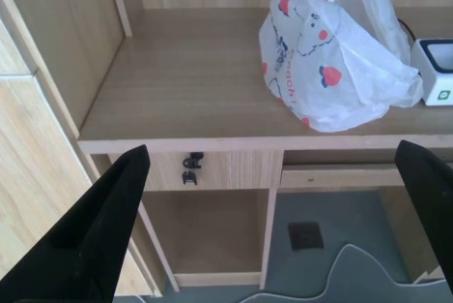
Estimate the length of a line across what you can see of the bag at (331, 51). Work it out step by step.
Real size ≈ 24.1 cm
Edges: (264, 75), (400, 28)
Apparent size = √((400 − 264)² + (75 − 28)²) = 144 px
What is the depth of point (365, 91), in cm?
40.1
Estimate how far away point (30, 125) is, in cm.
45.2
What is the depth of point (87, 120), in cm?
50.4
